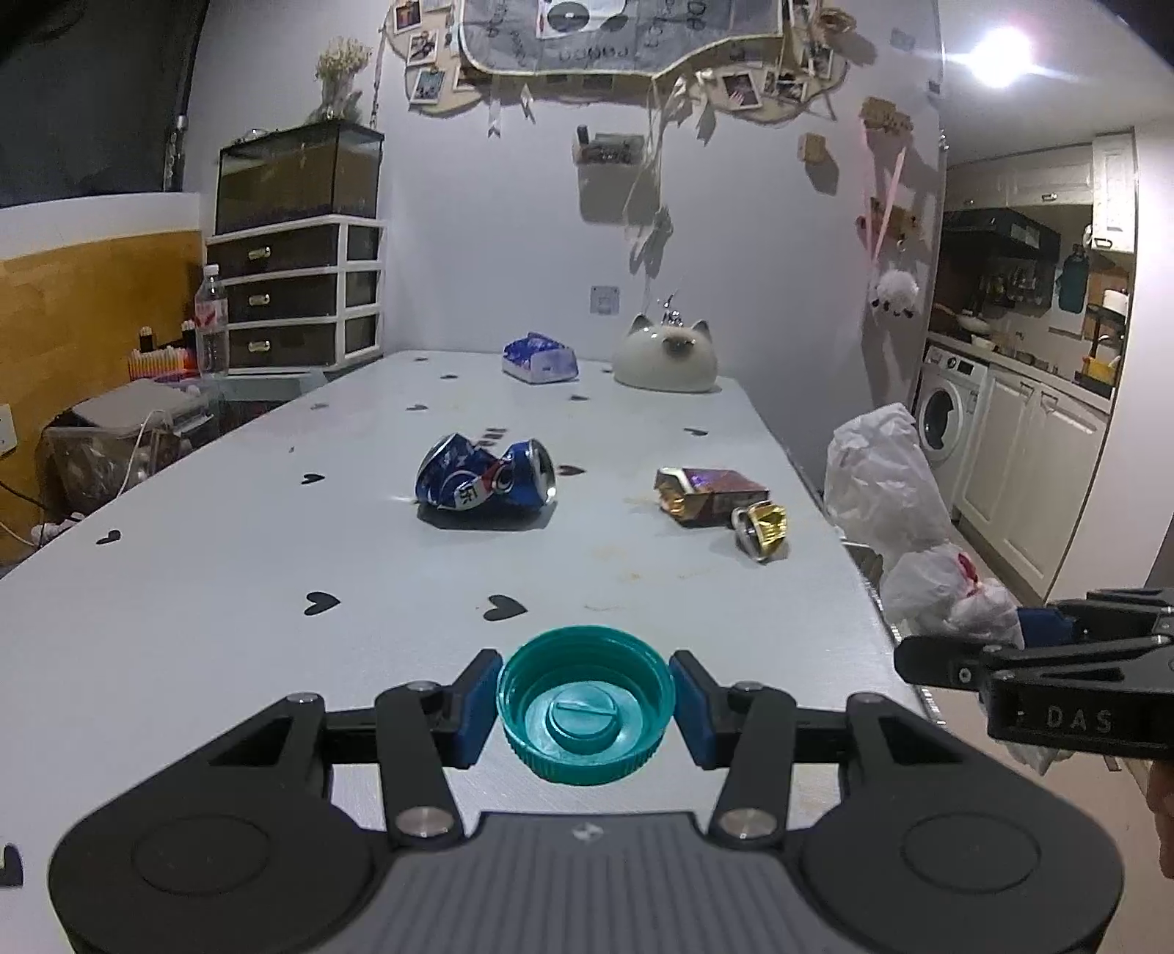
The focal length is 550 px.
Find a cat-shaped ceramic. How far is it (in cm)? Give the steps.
Location: (665, 357)
Opposite edges: (615, 352), (718, 359)
Apparent size = sqrt((718 - 615)^2 + (359 - 352)^2) = 103 px
Physical size: about 17.1 cm
Depth = focal length * physical size / apparent size = 550 * 17.1 / 103 = 91.3 cm
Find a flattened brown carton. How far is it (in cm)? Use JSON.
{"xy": [707, 494], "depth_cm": 43.7}
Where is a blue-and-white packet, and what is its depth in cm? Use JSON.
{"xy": [539, 358], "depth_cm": 83.0}
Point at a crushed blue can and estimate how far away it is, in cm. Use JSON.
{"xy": [484, 478], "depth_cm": 40.4}
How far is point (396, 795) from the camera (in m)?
0.07
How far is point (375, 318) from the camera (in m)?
1.02
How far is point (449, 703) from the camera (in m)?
0.11
